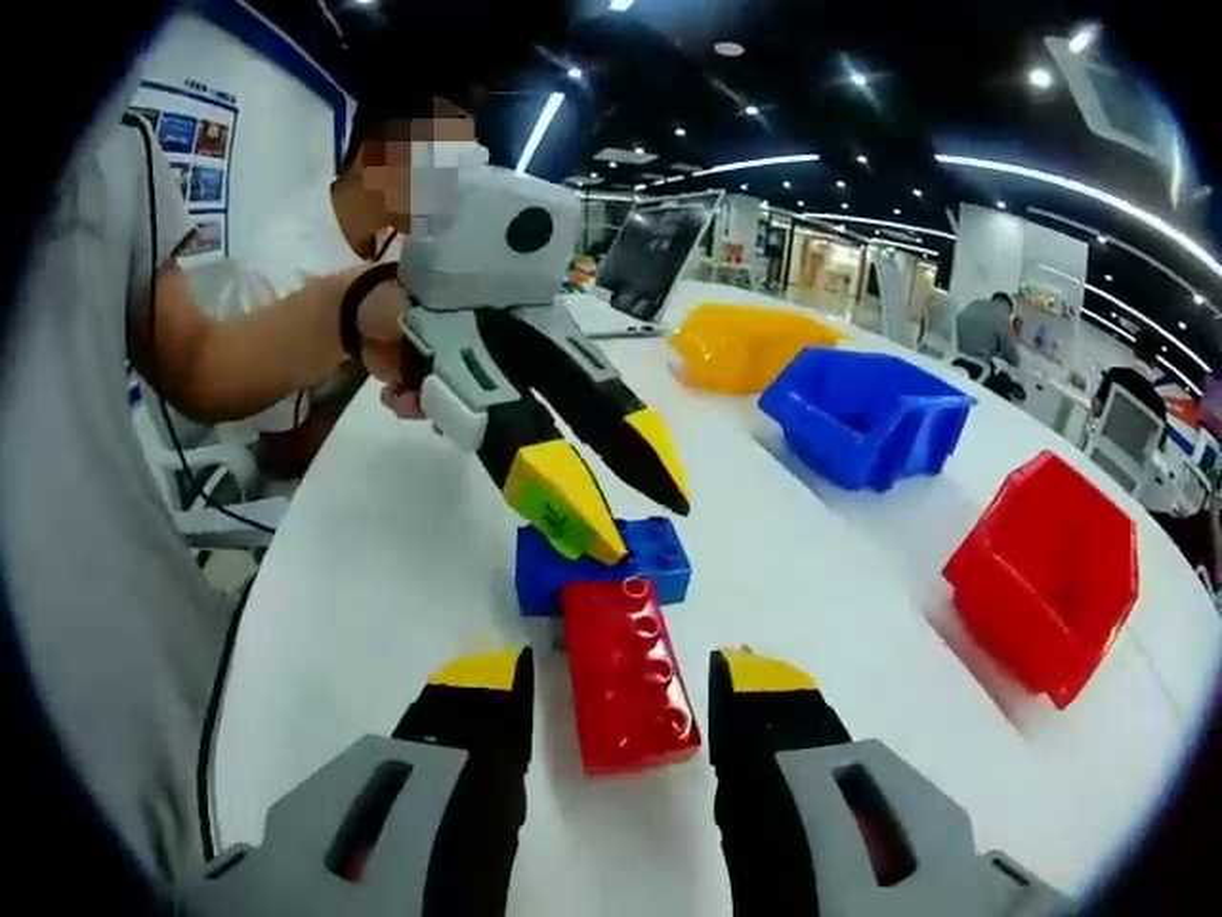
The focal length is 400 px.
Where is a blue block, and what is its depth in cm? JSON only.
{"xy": [655, 553], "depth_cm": 14.7}
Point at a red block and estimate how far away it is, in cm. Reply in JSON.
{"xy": [631, 696], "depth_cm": 10.2}
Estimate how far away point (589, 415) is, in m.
0.184
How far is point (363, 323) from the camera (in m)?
0.174
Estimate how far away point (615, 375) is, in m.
0.192
